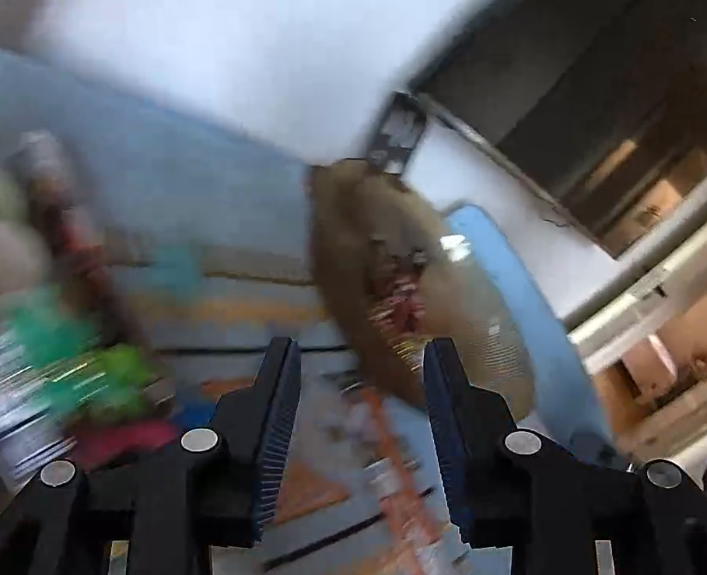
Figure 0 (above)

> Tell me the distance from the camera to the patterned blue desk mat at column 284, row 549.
~22.9 centimetres
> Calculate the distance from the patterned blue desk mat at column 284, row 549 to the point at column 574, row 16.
~45.6 centimetres
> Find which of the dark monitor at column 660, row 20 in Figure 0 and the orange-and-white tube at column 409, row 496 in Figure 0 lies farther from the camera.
the dark monitor
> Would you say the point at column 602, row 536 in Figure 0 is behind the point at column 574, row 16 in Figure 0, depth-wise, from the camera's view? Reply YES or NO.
NO
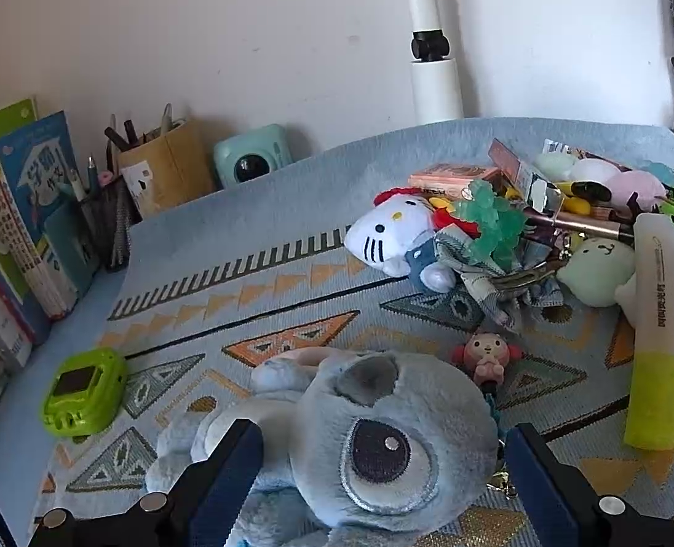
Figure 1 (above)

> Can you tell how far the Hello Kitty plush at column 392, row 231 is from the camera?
~22.9 centimetres
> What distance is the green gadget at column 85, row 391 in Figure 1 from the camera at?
~20.2 centimetres
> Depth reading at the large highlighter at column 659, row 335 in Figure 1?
~11.8 centimetres
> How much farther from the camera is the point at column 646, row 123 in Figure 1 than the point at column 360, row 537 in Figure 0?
13.0 centimetres
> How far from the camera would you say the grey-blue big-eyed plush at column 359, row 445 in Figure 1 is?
~9.7 centimetres
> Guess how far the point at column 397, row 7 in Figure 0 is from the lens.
~38.0 centimetres
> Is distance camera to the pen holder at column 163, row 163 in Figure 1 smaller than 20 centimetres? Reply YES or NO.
NO
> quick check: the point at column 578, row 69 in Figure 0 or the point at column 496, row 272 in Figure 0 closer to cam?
the point at column 578, row 69 in Figure 0
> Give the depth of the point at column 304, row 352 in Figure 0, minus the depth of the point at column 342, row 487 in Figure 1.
24.3 centimetres
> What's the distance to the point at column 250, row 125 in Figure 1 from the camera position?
~41.5 centimetres
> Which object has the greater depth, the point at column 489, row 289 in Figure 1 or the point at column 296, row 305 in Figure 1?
the point at column 296, row 305 in Figure 1
